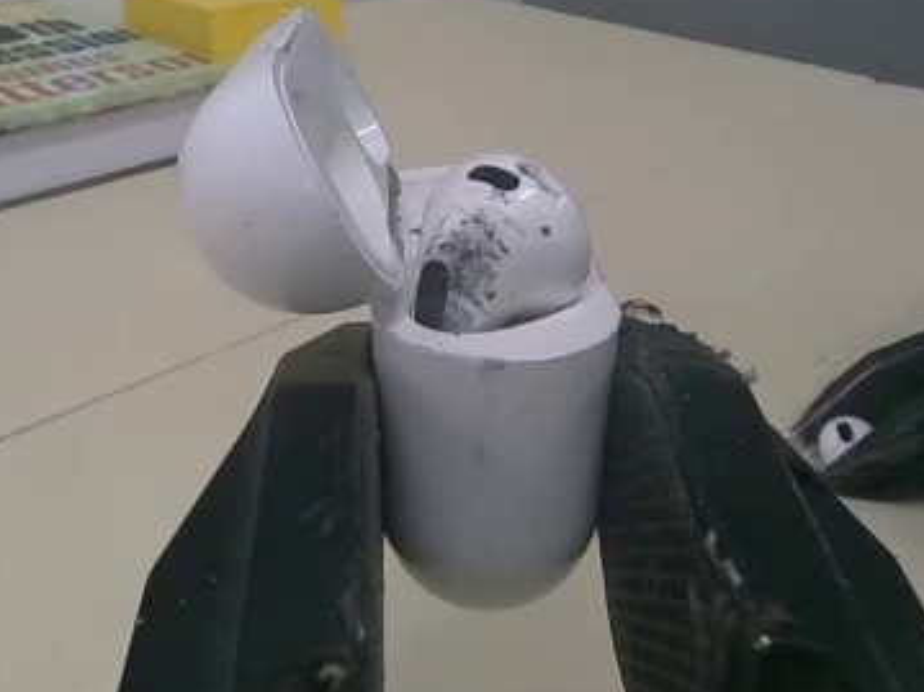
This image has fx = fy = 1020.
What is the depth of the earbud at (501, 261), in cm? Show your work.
Physical size ≈ 1.4 cm
Edges: (501, 155), (501, 327)
Apparent size = 327 - 155 = 172 px
Distance from the camera = focal length × physical size / apparent size = 1020 × 1.4 / 172 = 8.3 cm
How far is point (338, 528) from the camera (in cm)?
6.4
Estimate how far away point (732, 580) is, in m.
0.061
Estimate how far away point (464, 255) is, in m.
0.076
